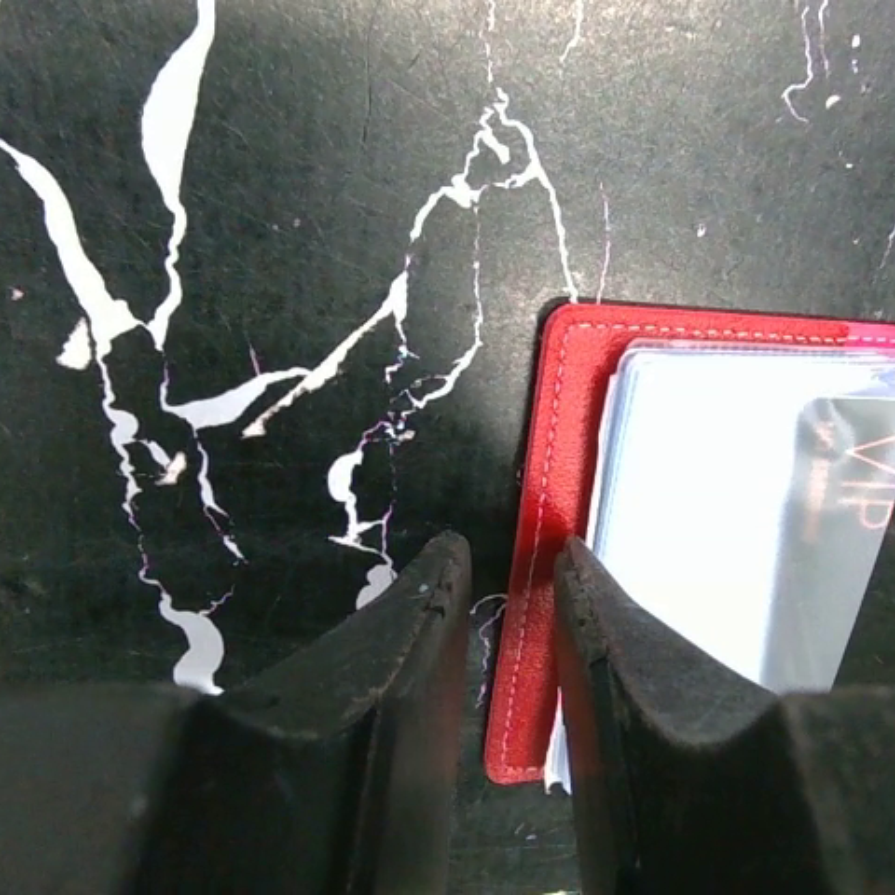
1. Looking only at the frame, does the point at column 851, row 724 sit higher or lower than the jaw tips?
lower
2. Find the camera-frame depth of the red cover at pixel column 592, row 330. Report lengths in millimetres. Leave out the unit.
137
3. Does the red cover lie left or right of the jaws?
right
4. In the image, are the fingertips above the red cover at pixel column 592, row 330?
no
